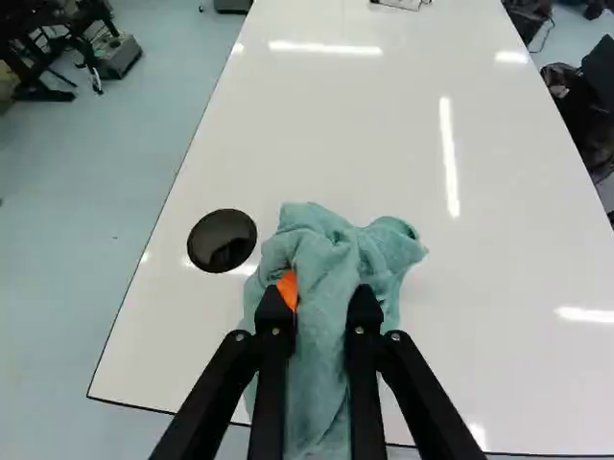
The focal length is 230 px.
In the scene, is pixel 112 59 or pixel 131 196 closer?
pixel 131 196

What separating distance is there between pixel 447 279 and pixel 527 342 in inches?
3.84

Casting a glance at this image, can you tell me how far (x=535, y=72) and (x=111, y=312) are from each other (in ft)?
5.266

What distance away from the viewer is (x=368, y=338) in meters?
0.124

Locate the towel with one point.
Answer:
(336,264)

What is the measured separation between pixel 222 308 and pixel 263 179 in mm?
181

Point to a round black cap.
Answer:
(222, 241)

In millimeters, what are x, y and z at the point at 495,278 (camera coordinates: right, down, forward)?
(210, 46, 265)

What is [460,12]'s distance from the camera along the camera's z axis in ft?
1.664

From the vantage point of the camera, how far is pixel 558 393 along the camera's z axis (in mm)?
215

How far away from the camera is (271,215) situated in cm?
30.7

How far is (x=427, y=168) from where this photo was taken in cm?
33.3

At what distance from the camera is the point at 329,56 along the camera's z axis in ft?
1.464

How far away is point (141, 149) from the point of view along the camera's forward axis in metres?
1.407

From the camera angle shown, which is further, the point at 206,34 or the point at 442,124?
the point at 206,34

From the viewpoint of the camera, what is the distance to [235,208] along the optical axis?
312 millimetres

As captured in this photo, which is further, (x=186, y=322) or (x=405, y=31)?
(x=405, y=31)

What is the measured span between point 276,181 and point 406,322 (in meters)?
0.245

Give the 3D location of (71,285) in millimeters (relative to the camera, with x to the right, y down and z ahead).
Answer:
(-1178, 224, 1080)
